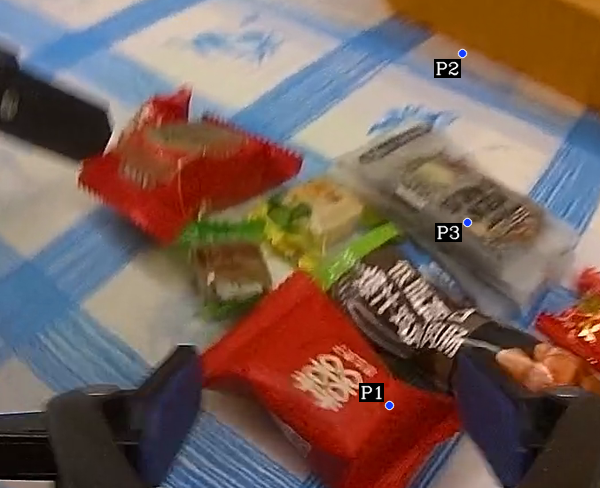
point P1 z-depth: 6.1 inches
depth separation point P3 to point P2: 4.7 inches
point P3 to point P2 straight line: 6.0 inches
